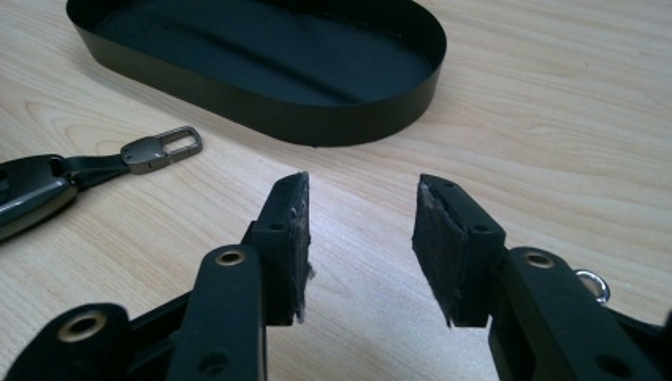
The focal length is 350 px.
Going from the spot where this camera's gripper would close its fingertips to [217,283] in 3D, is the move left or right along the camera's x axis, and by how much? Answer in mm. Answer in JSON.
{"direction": "left", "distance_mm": 31}

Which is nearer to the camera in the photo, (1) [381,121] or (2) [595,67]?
(1) [381,121]

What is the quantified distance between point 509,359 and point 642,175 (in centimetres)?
19.1

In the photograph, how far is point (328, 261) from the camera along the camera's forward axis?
158 millimetres

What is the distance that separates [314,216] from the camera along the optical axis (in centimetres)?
17.3

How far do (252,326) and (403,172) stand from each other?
150 mm

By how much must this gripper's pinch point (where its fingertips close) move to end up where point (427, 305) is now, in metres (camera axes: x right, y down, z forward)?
(0.030, 0.040, 0.033)

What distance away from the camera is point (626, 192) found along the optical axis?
0.599 ft

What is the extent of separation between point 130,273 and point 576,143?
252 mm

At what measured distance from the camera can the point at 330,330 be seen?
0.139 m

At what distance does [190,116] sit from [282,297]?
18.0 centimetres

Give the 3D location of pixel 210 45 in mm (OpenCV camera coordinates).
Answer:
(-98, -115, 271)

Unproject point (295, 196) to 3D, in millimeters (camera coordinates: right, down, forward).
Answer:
(-10, 1, 93)

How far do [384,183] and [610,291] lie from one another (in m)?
0.112

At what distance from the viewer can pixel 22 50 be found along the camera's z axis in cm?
26.9

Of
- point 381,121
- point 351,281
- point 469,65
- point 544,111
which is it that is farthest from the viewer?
point 469,65

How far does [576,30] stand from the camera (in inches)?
11.62

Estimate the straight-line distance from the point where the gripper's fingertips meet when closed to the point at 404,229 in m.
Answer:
0.062

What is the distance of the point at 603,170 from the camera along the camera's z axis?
19.3 cm

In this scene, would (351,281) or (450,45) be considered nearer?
(351,281)

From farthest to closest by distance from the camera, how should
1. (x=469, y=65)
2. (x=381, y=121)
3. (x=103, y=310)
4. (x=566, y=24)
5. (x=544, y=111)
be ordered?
(x=566, y=24)
(x=469, y=65)
(x=544, y=111)
(x=381, y=121)
(x=103, y=310)

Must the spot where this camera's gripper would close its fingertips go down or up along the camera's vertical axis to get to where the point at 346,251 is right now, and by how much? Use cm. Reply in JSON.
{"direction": "down", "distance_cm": 2.0}

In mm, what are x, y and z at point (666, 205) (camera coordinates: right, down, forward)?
(173, 7, 178)

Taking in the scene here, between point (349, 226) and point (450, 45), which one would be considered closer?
point (349, 226)

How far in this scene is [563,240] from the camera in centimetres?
16.5

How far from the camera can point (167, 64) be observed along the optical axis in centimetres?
21.1

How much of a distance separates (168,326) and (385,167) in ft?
0.480
